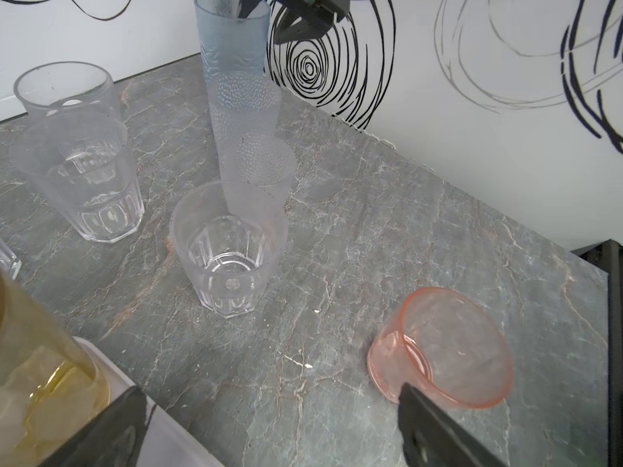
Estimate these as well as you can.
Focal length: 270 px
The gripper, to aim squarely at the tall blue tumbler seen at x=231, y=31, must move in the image up.
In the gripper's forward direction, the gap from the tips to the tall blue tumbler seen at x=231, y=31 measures 10.9 inches.
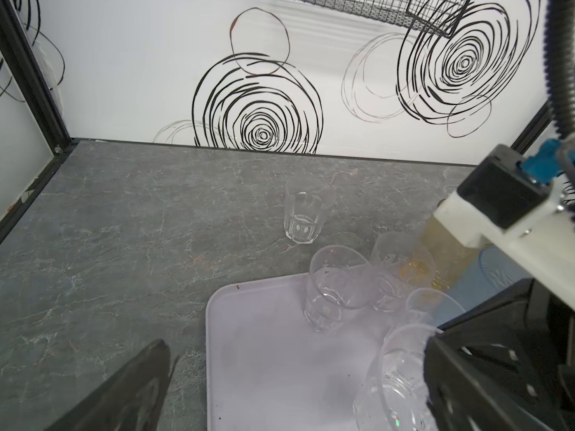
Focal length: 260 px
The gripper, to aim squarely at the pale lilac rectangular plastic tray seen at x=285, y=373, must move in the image down.
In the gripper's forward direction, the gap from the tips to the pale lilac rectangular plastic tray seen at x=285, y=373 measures 5.2 inches.
